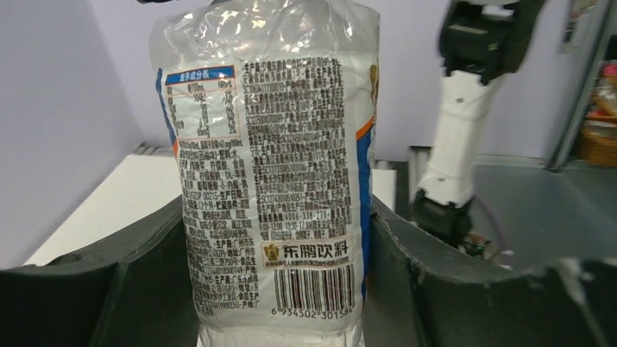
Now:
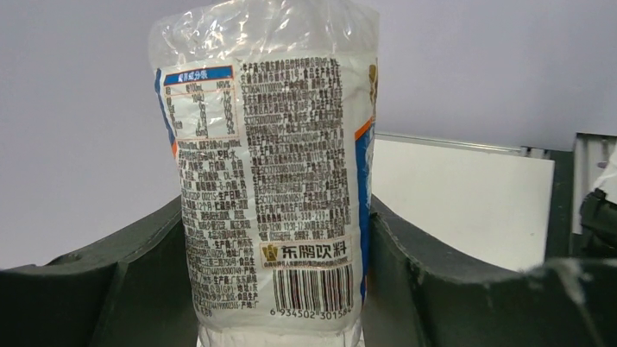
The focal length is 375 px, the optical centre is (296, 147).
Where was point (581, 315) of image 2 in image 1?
on the gripper
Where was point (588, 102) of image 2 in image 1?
[415, 120]
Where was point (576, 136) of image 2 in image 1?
[410, 149]
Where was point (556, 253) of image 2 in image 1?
hidden
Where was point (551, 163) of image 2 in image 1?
[394, 172]
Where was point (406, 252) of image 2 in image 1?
on the gripper
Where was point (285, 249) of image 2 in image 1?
moved
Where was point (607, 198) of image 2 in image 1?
[426, 196]
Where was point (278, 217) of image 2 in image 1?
moved
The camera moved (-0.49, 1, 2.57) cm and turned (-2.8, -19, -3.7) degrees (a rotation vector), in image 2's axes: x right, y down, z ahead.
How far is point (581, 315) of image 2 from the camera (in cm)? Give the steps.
Same point in image 1: it moves with the camera, so can't triangulate
Depth ≈ 3.3 cm
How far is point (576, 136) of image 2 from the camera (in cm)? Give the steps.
Same point in image 1: (410, 149)
Lens distortion: small
With the camera's turn undone = (410, 149) rotated by (2.8, 19, 3.7) degrees = (568, 142)
Shift in x = 568 - 576 = -8 px, too small to triangulate
Depth ≈ 72.4 cm
